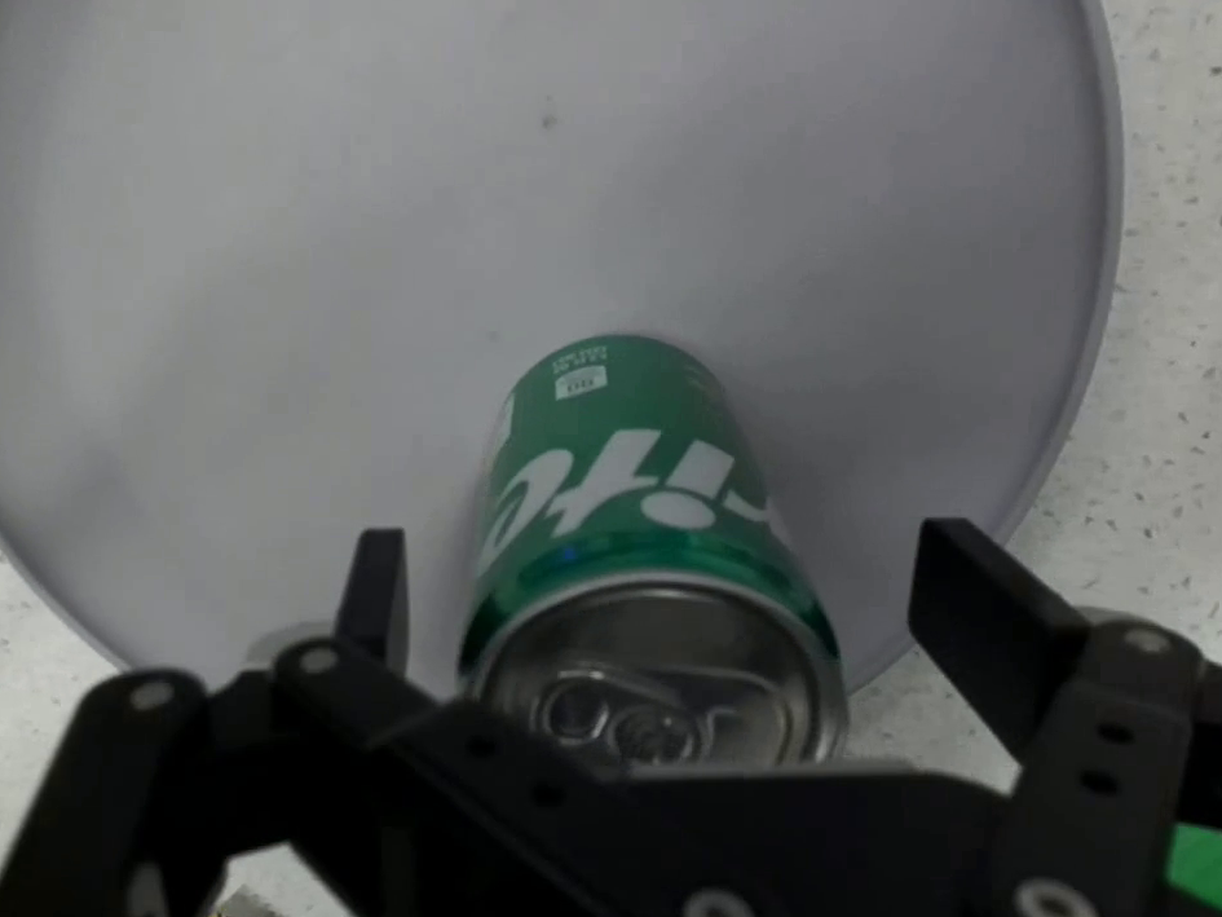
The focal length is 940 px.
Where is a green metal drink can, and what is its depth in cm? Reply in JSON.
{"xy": [649, 644], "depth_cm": 13.4}
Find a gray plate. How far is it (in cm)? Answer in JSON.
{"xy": [259, 217], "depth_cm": 21.3}
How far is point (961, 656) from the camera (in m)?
0.144
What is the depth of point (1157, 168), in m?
0.200
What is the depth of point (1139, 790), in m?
0.080
